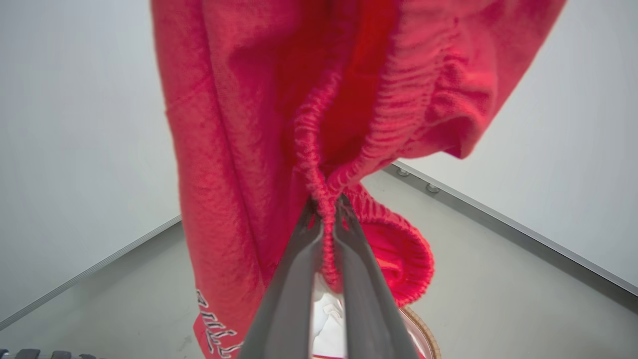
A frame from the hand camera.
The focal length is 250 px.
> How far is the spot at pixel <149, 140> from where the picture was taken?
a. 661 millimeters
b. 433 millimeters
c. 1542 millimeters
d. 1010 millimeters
b. 433 millimeters
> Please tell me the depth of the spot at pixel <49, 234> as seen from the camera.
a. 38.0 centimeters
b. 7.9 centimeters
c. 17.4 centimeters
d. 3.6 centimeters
a. 38.0 centimeters
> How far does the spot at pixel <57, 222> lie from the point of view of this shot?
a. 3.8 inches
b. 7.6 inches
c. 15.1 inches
c. 15.1 inches
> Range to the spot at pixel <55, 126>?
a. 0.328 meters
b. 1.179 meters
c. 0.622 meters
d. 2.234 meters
a. 0.328 meters
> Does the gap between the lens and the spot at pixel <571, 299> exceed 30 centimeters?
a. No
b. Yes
b. Yes
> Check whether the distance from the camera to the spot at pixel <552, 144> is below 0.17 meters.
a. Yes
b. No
b. No
